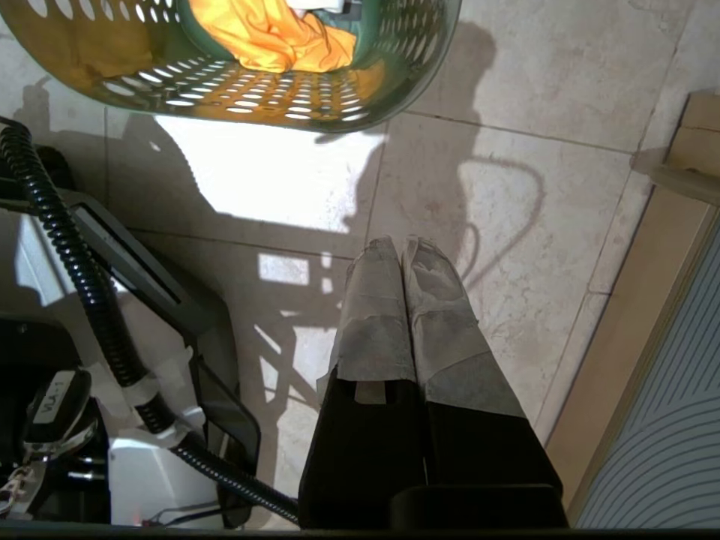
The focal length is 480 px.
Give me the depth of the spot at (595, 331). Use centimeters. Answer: 71.2 cm
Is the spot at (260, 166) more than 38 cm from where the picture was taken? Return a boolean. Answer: True
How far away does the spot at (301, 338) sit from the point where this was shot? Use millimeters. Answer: 678 mm
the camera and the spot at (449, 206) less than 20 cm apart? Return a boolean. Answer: False
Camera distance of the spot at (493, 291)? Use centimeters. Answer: 66.7 cm
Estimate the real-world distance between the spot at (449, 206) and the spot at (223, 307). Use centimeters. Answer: 30.6 cm
